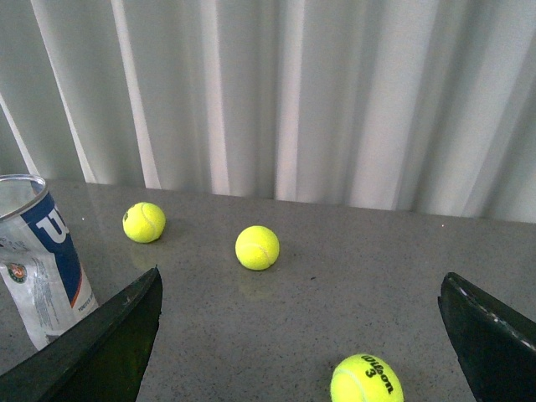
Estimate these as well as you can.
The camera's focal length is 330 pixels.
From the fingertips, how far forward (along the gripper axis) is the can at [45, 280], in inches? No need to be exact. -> 6
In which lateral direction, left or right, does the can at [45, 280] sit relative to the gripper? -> left
